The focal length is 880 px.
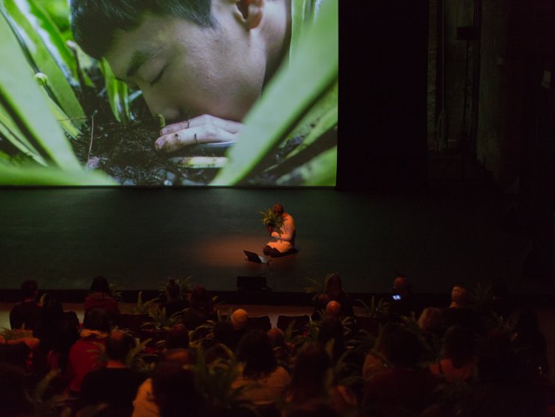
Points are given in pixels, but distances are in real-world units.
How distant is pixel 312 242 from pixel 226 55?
425 cm

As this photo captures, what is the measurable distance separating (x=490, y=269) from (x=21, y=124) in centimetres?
814

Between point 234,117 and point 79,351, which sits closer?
point 79,351

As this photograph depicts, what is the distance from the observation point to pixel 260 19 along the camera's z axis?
524 inches

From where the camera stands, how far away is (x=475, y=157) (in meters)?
16.3

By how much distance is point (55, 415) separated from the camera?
12.7ft

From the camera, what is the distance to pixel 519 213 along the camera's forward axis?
10855 mm

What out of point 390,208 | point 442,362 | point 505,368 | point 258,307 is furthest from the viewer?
point 390,208

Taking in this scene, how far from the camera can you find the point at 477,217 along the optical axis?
38.3 ft

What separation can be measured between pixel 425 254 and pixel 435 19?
883cm

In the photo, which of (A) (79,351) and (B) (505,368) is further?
(A) (79,351)

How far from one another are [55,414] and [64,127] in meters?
10.5

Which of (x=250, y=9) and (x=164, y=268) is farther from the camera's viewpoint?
(x=250, y=9)

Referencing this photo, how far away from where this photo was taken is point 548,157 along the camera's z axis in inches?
366

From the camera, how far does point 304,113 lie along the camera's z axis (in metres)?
13.7

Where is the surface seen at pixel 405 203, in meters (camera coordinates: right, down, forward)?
(1.86, -0.07, 12.80)

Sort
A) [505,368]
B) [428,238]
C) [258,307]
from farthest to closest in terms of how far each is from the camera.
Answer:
1. [428,238]
2. [258,307]
3. [505,368]

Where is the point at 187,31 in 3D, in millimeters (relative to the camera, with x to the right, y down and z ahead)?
(-1361, -2674, 13326)

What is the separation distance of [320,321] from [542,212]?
4.73 m

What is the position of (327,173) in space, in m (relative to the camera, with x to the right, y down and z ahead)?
(0.80, -0.55, 14.01)

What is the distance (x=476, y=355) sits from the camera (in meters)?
3.95

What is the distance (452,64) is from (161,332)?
41.8 ft

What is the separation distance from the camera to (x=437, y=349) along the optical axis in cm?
491
